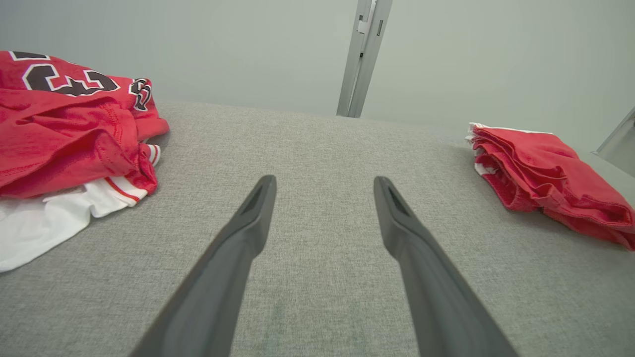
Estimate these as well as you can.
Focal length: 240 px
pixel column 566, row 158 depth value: 26cm
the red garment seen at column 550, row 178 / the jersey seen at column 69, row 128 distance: 45cm
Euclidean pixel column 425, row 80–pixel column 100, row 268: 76cm
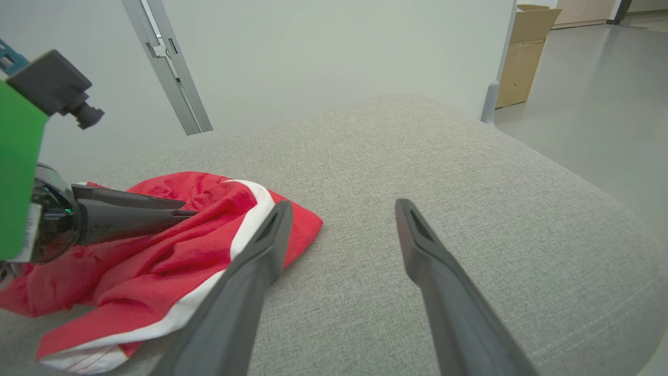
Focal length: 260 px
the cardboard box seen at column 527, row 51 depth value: 121cm
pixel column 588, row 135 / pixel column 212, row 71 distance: 146cm
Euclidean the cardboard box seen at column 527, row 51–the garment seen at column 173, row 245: 163cm
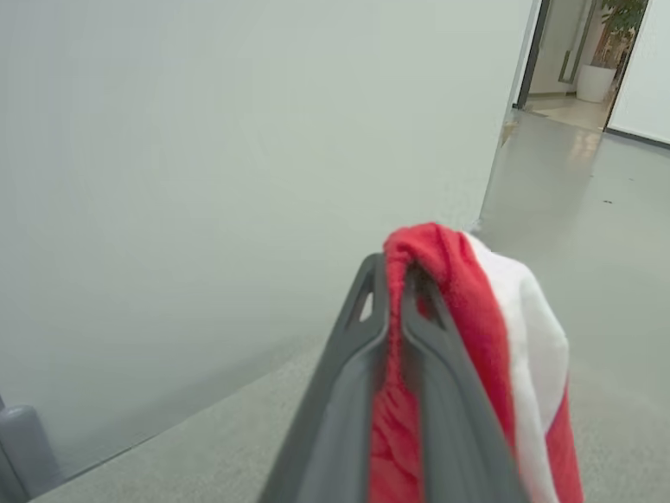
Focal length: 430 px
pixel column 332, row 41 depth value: 59cm
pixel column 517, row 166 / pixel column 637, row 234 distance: 87cm
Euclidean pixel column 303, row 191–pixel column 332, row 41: 22cm
